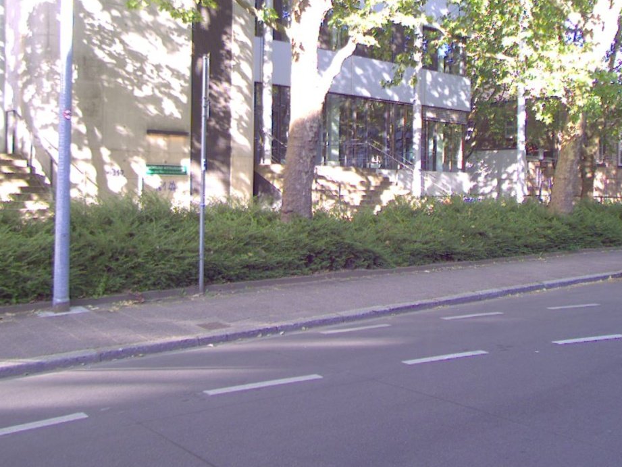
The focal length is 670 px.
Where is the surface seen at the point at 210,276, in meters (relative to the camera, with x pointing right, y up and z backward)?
(-1.47, -0.60, -9.80)

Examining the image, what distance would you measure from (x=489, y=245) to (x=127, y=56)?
10.0m

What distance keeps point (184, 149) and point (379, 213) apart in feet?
21.9

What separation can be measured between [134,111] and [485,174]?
31942mm

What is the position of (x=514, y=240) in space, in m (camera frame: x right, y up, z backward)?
(4.45, -0.15, -14.87)

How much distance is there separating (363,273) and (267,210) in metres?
2.26

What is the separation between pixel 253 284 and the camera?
1002 centimetres

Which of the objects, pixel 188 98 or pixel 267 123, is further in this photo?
pixel 267 123

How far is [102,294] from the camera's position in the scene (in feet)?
28.0

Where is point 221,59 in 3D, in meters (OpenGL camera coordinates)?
(-2.56, 4.77, -18.86)

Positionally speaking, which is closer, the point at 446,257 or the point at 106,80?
the point at 446,257

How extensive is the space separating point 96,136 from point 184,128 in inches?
101

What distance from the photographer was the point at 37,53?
16.1 meters

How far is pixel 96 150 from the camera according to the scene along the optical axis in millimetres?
16603

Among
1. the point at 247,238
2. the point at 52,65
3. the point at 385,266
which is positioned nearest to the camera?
the point at 247,238

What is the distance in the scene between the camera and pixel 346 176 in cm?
2250

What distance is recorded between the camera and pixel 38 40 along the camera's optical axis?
16.1 meters

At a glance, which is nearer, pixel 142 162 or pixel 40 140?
pixel 40 140

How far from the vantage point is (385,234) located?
42.4ft

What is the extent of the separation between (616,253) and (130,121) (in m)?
12.4

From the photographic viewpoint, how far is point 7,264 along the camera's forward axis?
8013mm

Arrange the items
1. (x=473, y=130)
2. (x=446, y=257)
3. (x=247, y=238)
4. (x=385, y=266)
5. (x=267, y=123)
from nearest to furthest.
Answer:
(x=247, y=238) < (x=385, y=266) < (x=446, y=257) < (x=267, y=123) < (x=473, y=130)

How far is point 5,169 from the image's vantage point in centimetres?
1522
